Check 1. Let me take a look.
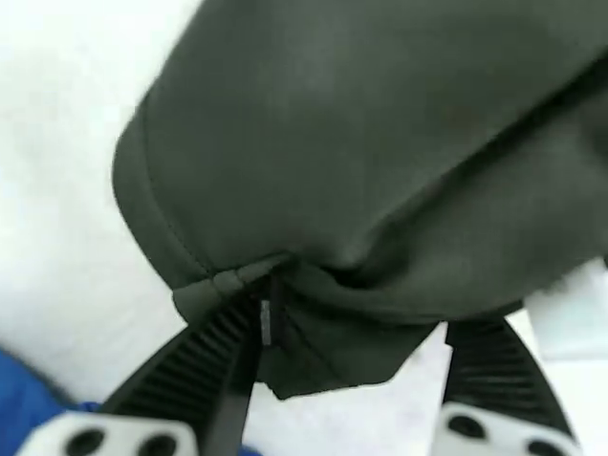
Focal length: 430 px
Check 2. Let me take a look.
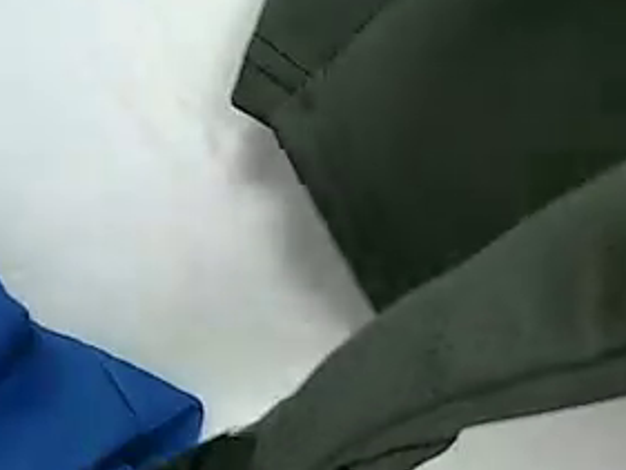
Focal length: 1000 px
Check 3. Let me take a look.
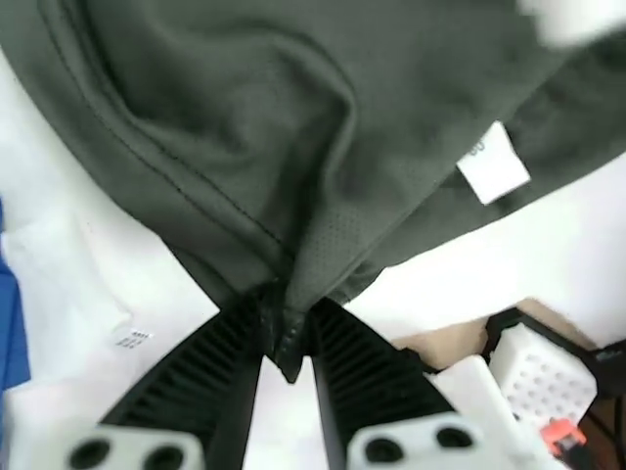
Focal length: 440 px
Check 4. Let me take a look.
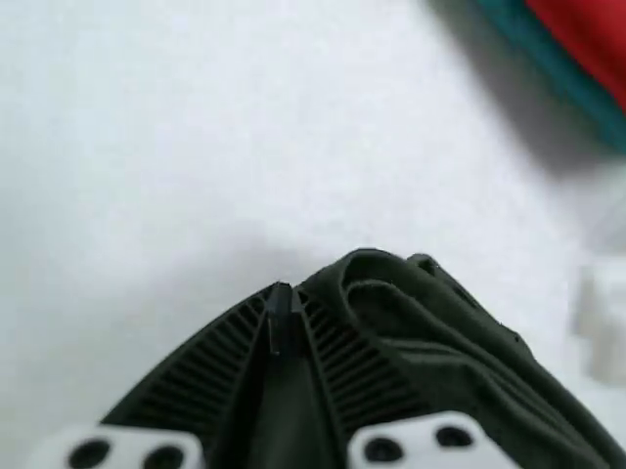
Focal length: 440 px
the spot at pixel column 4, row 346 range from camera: 0.175 metres
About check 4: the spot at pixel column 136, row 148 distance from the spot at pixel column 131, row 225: 0.030 metres
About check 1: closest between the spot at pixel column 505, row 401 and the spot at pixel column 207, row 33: The spot at pixel column 505, row 401
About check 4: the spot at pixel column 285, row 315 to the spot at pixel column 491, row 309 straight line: 0.087 metres
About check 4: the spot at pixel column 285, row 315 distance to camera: 0.120 metres
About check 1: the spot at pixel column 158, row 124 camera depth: 0.124 metres
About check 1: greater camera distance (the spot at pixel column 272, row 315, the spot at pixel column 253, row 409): The spot at pixel column 253, row 409
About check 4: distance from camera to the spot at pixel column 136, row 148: 0.172 metres
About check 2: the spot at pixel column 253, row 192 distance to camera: 0.298 metres
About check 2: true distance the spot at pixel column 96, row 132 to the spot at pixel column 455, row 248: 0.122 metres
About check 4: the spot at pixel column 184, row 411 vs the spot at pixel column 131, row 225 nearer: The spot at pixel column 184, row 411
